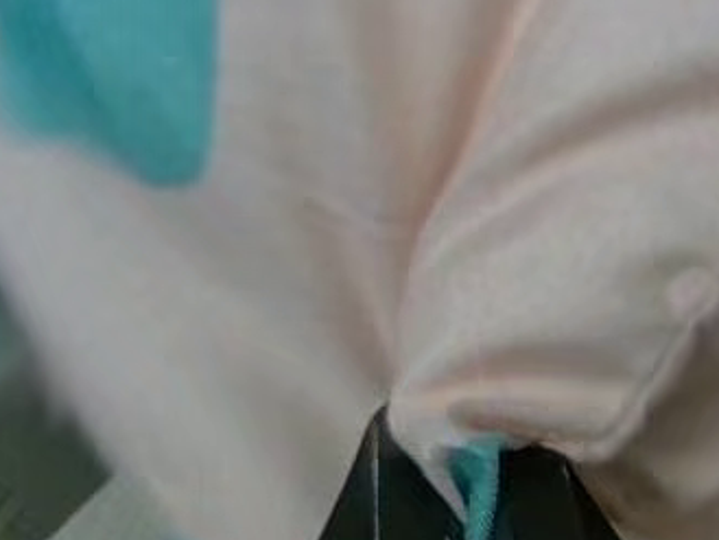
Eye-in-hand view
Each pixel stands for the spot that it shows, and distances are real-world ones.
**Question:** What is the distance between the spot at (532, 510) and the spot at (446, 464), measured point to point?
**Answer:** 0.8 cm

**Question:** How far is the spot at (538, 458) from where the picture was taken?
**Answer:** 7.7 cm

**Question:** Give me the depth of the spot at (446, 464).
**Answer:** 7.7 cm

